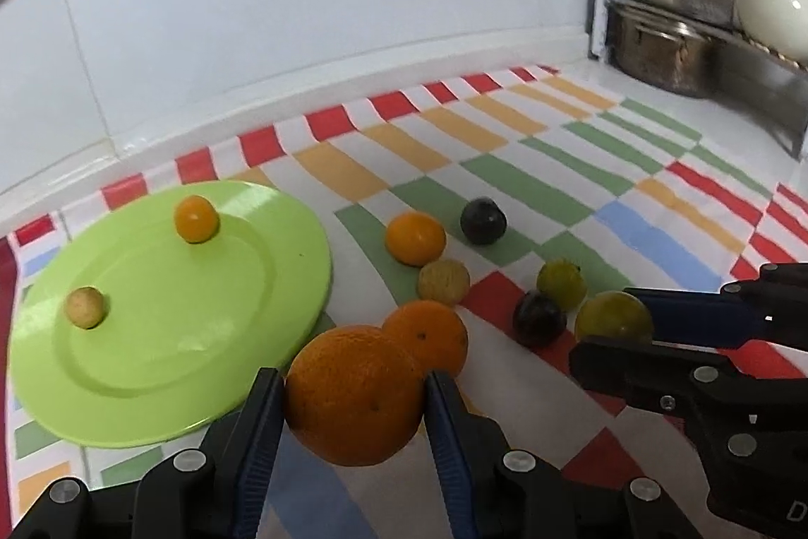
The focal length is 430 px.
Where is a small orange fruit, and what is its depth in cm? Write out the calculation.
Position in the image: (195, 217)
Opposite edges: (177, 232), (214, 207)
Size in the image = sqrt((214 - 177)**2 + (232 - 207)**2) = 45 px
Real size ~ 3.0 cm
Distance from the camera = focal length * real size / size in the image = 430 * 3.0 / 45 = 28.7 cm
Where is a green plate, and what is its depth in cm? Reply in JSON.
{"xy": [161, 347], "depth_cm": 22.3}
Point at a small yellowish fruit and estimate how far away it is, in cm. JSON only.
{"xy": [83, 307], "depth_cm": 22.6}
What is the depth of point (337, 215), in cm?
30.5
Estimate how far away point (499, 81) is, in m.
0.484
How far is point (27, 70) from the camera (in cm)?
25.4
